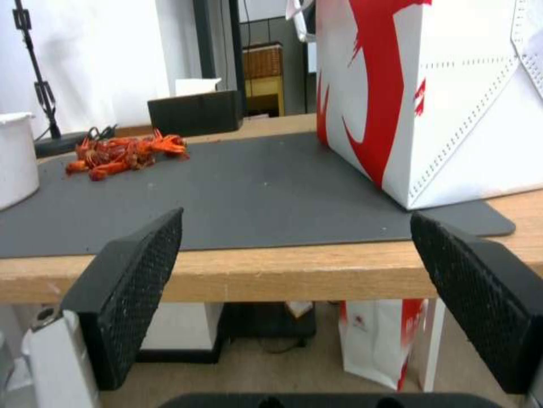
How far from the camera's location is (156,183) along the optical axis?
418mm

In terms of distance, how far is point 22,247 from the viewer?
0.289 m

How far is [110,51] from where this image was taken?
0.834 meters

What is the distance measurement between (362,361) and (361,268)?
0.945 meters

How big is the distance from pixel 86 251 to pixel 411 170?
313 mm

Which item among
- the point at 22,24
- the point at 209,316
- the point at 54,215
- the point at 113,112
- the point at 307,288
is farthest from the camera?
the point at 209,316

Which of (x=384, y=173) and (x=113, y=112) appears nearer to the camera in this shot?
(x=384, y=173)

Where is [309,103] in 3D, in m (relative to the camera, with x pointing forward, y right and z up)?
(2.581, 0.350, 0.717)

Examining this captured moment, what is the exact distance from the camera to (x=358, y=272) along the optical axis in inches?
8.01

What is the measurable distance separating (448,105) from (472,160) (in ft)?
0.167

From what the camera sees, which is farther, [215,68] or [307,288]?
[215,68]

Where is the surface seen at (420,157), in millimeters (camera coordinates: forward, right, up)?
(243, 132, 32)

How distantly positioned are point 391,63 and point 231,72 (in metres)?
1.098

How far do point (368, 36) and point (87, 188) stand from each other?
1.434 ft

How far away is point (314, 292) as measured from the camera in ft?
0.696

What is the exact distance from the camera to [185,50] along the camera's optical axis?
3.182ft

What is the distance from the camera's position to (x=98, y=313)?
6.6cm

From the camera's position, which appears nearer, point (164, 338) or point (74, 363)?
point (74, 363)

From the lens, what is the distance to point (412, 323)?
94.3 cm

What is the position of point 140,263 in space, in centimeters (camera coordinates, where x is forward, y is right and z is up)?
(8.5, -4.1, -1.4)

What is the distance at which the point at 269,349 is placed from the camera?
1.182m

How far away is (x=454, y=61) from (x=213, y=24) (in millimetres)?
917

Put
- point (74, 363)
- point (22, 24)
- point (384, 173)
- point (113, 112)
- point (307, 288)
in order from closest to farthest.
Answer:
1. point (74, 363)
2. point (307, 288)
3. point (384, 173)
4. point (22, 24)
5. point (113, 112)
